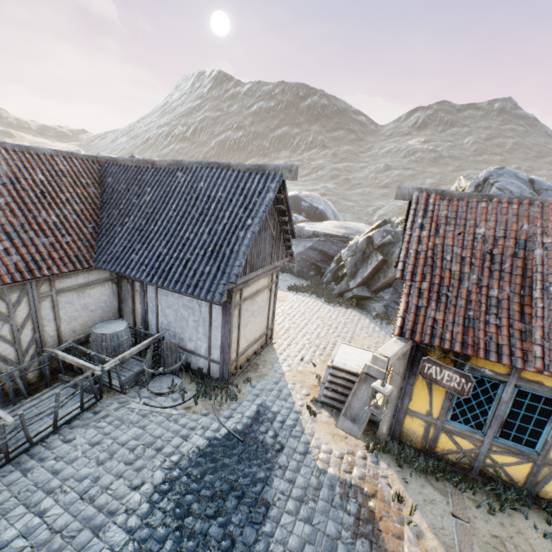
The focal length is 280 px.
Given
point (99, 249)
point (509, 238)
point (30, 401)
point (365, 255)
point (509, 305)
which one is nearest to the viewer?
point (509, 305)

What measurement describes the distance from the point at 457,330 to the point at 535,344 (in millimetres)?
1144

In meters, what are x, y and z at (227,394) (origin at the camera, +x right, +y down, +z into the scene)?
(-1.28, 3.12, 7.26)

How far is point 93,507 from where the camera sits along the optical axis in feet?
15.5

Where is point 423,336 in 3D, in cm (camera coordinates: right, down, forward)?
(286, 118, 536)

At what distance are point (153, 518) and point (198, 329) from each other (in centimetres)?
414

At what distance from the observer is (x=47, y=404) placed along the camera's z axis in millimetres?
6535

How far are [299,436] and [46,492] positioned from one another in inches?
193

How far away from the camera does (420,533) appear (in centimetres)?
481

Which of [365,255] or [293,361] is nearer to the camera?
[293,361]

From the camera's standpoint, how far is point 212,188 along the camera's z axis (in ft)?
25.6

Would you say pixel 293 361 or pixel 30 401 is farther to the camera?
pixel 293 361

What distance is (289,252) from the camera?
33.0 ft

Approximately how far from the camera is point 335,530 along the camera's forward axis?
15.6ft

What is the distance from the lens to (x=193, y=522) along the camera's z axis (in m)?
4.66

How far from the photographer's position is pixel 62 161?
8898 millimetres

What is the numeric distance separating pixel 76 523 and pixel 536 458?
8.32m

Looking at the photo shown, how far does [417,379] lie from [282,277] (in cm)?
1308

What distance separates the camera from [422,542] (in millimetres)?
4680

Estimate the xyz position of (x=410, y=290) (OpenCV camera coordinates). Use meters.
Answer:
(2.82, 0.30, 5.81)

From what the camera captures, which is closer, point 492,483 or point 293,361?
point 492,483

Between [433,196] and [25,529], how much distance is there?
1003 centimetres

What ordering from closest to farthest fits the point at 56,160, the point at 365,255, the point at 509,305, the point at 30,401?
the point at 509,305 → the point at 30,401 → the point at 56,160 → the point at 365,255
